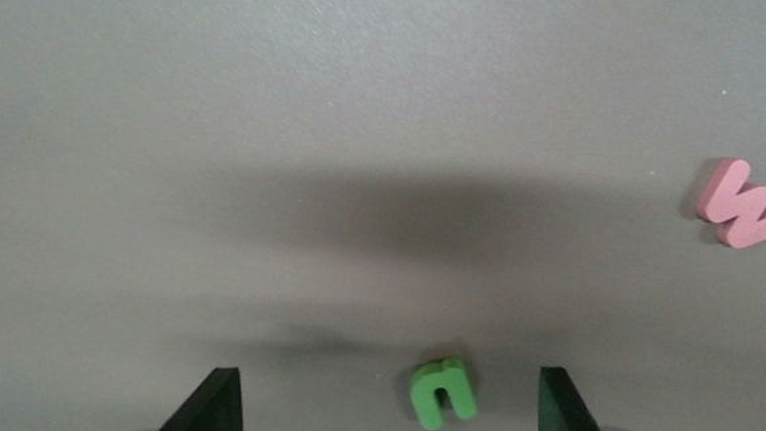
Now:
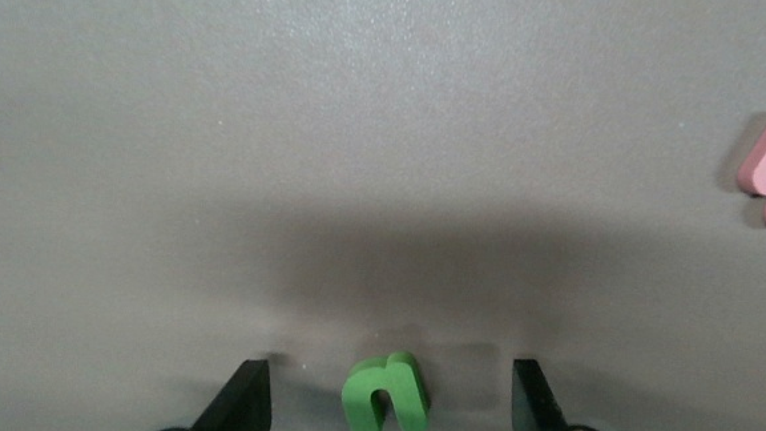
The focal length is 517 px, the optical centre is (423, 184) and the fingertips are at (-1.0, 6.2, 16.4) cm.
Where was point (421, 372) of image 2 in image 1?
[469, 373]
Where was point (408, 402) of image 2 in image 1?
[462, 398]
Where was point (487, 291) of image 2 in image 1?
[513, 308]
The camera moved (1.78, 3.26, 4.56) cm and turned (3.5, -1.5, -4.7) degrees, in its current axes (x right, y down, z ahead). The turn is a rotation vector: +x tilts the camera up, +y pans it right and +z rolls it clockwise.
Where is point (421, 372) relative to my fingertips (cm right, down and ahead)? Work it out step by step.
Match in image 1: (469, 373)
Lens distortion: small
Without the rotation = (469, 373) rotated by (-3.5, 1.5, 4.7) degrees = (467, 414)
Shift in x = 467 - 421 = 46 px
Pixels from centre = 467 - 423 = 44 px
Depth = (focal length * move right - pixels from centre * move ahead) / shift = (517 * 1.78 - 44 * 4.56) / 46 = (920.26 - 200.64) / 46 = 719.62 / 46 = 15.6 cm
Right of the camera = (x - centre x) * depth / focal length = (421 - 423) * 15.6 / 517 = -0.1 cm
Down from the camera = (y - centre y) * depth / focal length = (372 - 184) * 15.6 / 517 = 5.7 cm
From the fingertips = (right, down, depth) - fingertips = (-0.1, 5.7, 15.6) - (-1.0, 6.2, 16.4) = (0.9, -0.5, -0.8) cm
Would closing now pinch that exact spot? yes
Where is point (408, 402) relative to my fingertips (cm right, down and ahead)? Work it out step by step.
Match in image 1: (462, 398)
Lens distortion: small
Without the rotation = (462, 398) rotated by (-3.5, 1.5, 4.7) degrees = (457, 440)
Shift in x = 457 - 408 = 49 px
Pixels from centre = 457 - 423 = 34 px
Depth = (focal length * move right - pixels from centre * move ahead) / shift = (517 * 1.78 - 34 * 4.56) / 49 = (920.26 - 155.04) / 49 = 765.22 / 49 = 15.6 cm
Right of the camera = (x - centre x) * depth / focal length = (408 - 423) * 15.6 / 517 = -0.5 cm
Down from the camera = (y - centre y) * depth / focal length = (402 - 184) * 15.6 / 517 = 6.6 cm
From the fingertips = (right, down, depth) - fingertips = (-0.5, 6.6, 15.6) - (-1.0, 6.2, 16.4) = (0.5, 0.4, -0.8) cm
Would closing now pinch that exact spot? yes
